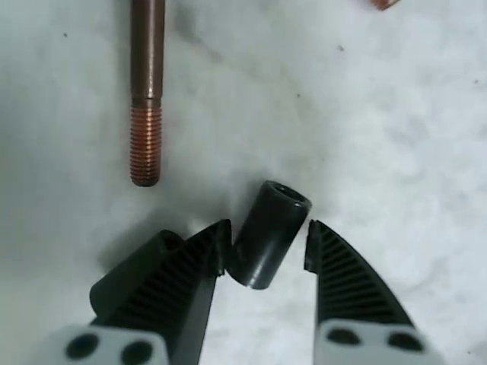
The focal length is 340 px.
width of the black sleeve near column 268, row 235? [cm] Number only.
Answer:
1.7
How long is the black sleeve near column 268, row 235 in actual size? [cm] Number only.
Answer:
3.6
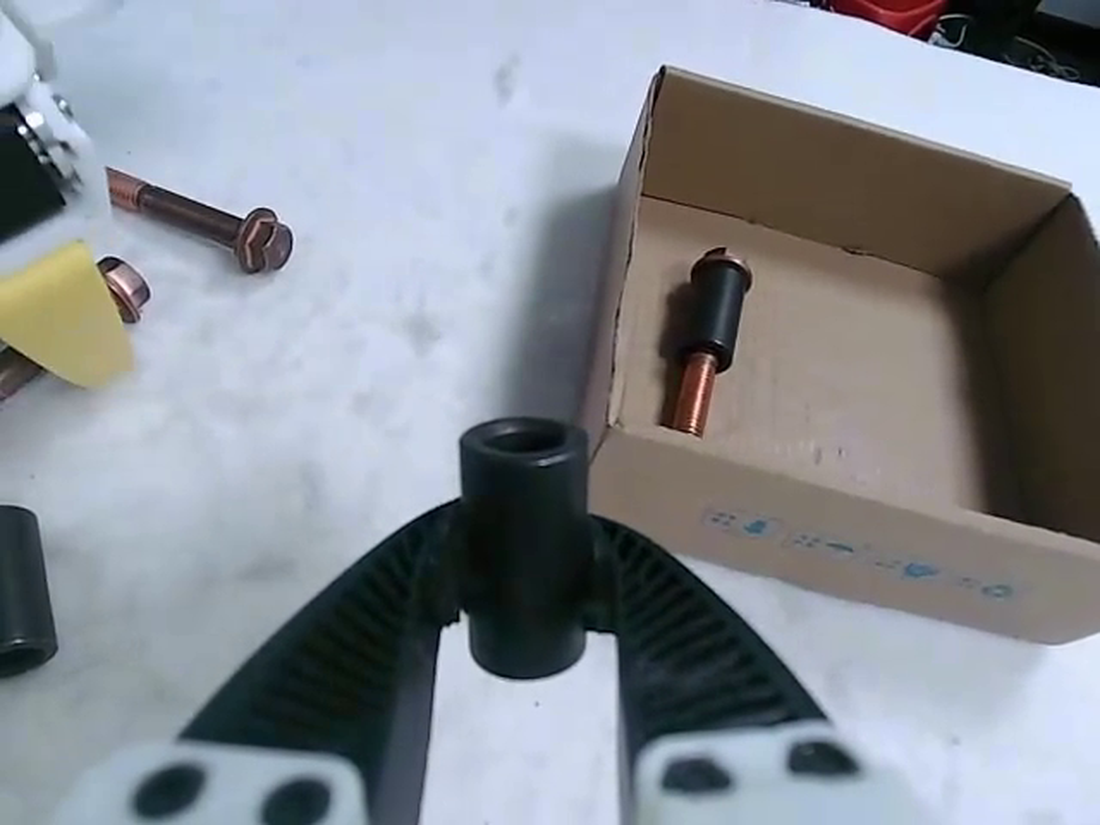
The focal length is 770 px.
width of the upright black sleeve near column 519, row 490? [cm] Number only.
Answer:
2.2
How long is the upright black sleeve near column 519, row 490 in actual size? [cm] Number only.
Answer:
4.1
